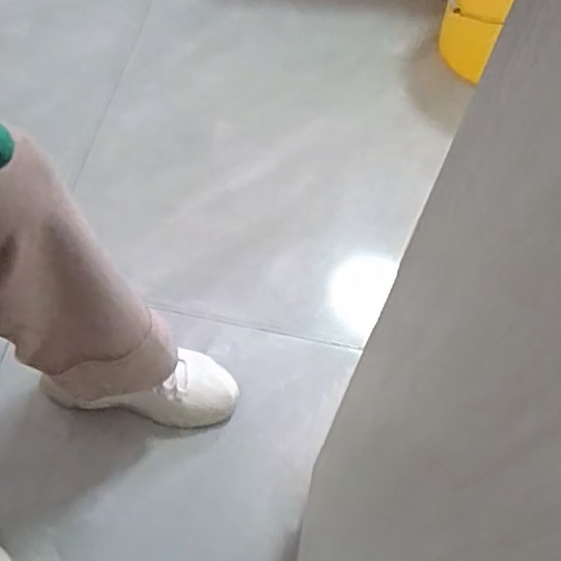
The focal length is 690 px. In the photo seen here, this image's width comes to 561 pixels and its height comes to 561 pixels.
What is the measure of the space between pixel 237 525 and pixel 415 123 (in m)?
0.660

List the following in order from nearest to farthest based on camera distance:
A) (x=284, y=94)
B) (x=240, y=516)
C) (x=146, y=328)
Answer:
(x=146, y=328)
(x=240, y=516)
(x=284, y=94)

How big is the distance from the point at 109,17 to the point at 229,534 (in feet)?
2.756

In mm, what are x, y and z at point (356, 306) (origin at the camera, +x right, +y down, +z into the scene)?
(102, 34, 937)

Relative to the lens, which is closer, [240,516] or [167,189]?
[240,516]

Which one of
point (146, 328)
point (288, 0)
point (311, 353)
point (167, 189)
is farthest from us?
point (288, 0)

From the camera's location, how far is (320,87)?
1.109 m

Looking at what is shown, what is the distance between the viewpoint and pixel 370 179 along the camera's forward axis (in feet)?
3.444

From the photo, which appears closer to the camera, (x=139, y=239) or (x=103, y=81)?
(x=139, y=239)

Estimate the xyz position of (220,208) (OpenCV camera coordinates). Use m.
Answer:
(-0.088, -0.105, 0.997)

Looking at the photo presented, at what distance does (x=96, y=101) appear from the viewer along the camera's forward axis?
1.041m

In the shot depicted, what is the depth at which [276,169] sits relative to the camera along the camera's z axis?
1041mm

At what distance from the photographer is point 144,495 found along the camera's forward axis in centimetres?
80.7

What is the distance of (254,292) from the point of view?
3.081 ft

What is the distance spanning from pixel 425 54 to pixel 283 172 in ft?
1.073

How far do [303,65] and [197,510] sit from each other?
706 millimetres

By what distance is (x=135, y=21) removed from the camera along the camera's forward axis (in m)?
1.121

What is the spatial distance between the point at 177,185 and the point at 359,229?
27.4 centimetres

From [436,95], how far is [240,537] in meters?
0.726

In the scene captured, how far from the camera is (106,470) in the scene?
0.816m

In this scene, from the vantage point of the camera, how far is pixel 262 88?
109.4 centimetres

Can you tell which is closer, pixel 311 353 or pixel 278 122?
pixel 311 353

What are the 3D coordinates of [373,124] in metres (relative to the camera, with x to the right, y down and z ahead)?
(0.149, -0.249, 1.092)
